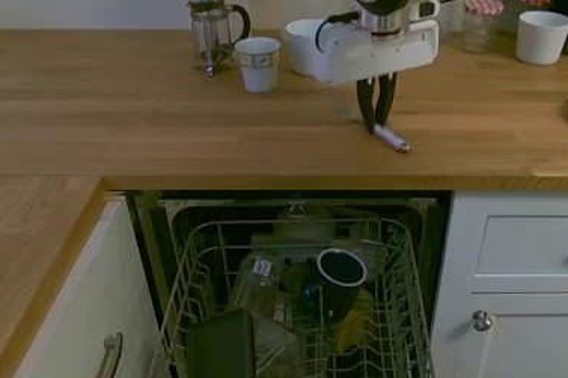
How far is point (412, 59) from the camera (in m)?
0.912
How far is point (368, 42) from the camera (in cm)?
86.4
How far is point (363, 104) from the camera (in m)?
0.927
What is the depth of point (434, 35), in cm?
90.1
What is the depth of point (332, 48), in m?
0.839
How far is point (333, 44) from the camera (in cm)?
83.6
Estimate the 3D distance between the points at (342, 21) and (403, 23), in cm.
8.5
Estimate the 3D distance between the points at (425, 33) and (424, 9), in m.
0.047
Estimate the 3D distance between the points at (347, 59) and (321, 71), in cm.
4.1
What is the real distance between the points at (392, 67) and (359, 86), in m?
0.057
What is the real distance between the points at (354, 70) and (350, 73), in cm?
0.8
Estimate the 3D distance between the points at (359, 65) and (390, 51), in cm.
5.5
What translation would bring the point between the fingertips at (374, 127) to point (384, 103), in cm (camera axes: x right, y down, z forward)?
1.4, -3.2, -3.0
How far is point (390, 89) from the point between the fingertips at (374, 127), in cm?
6.8
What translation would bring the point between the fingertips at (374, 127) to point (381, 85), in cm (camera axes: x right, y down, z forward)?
0.8, -5.9, -3.9
